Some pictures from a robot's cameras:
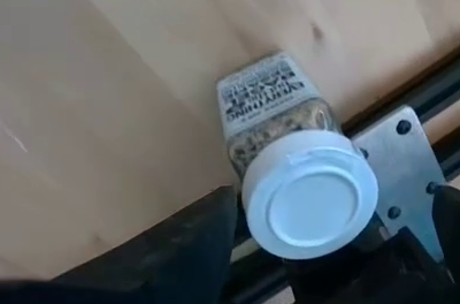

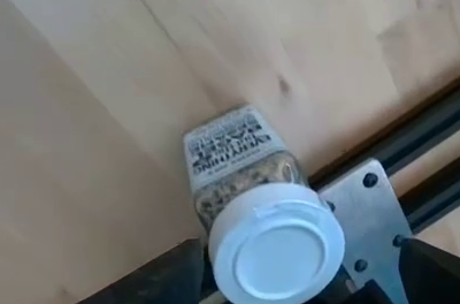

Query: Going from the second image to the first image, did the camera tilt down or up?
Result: down
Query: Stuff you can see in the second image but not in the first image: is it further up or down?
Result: up
